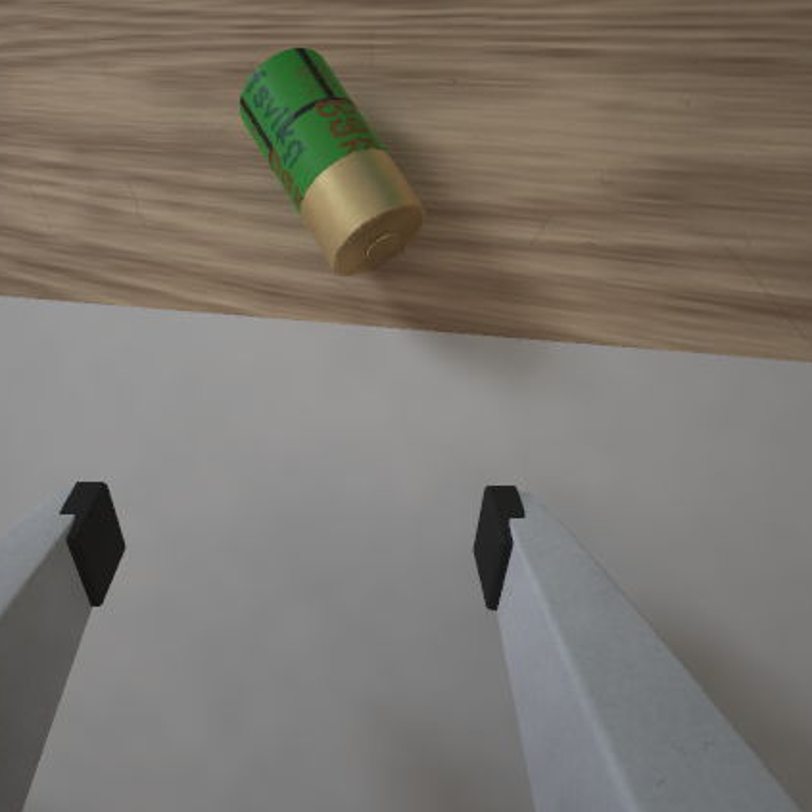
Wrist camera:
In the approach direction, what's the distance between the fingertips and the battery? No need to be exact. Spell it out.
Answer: five centimetres
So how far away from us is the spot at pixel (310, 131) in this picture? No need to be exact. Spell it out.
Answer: thirteen centimetres
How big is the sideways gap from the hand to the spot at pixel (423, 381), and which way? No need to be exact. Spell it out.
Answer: right: three centimetres
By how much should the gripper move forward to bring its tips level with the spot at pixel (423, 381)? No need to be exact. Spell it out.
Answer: four centimetres
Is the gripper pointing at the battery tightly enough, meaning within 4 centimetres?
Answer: no
